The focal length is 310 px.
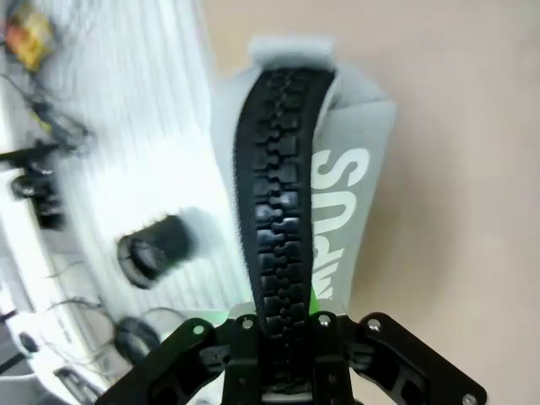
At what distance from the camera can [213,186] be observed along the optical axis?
434mm

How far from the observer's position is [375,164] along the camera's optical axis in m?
0.136

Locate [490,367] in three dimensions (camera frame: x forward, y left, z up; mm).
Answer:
(215, -214, -154)

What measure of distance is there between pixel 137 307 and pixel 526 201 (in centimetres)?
64.5

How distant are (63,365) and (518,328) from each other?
906 millimetres

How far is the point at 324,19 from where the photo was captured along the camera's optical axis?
0.634 feet

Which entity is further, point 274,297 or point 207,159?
point 207,159

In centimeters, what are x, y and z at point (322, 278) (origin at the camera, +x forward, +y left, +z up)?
(15.3, -2.7, -3.5)

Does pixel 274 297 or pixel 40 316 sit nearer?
pixel 274 297

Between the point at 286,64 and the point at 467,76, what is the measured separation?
0.159 metres

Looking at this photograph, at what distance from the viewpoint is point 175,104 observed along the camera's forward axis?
418 millimetres

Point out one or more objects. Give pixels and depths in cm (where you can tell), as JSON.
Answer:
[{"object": "grey fabric", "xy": [371, 126], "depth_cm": 12.7}, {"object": "zipper band", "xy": [283, 168]}]

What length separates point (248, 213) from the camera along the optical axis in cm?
9.0

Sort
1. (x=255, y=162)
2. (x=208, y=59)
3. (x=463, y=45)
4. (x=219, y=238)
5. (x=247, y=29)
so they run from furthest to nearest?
(x=219, y=238) > (x=208, y=59) > (x=247, y=29) > (x=463, y=45) > (x=255, y=162)

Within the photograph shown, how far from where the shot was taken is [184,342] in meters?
0.096

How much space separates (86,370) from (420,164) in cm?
75.8

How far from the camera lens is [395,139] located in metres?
0.203

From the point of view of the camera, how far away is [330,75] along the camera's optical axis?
94 mm
